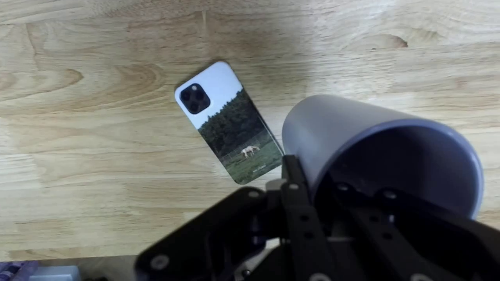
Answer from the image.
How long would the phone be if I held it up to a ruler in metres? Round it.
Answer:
0.15 meters
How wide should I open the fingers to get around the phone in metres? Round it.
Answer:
0.07 meters
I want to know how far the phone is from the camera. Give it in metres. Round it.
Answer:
0.33 meters
